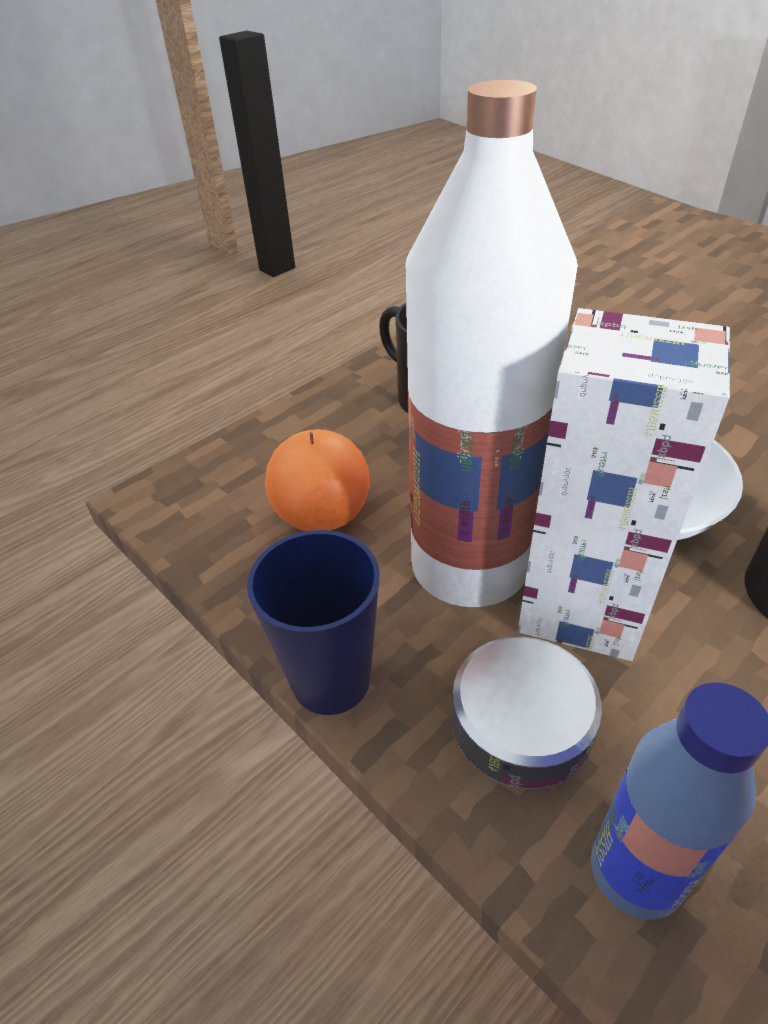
Tell me the distance between the camera and the can located at (525, 712).
[A] 0.690 metres
[B] 0.390 metres
[B] 0.390 metres
what is distance of the bottle located at (484, 354) to the camera
[A] 0.347 metres
[B] 0.588 metres
[C] 0.996 metres
[D] 0.205 metres
[A] 0.347 metres
Do you think the spot at (696, 763) or the box located at (620, 473) is closer to the camera?
[A] the box located at (620, 473)
[B] the spot at (696, 763)
[B] the spot at (696, 763)
Depth of the spot at (619, 634) from the viewer?
[A] 1.041 metres
[B] 0.674 metres
[C] 0.437 metres
[C] 0.437 metres
Camera-to-spot at (739, 843) range?
[A] 0.368 metres
[B] 0.231 metres
[A] 0.368 metres
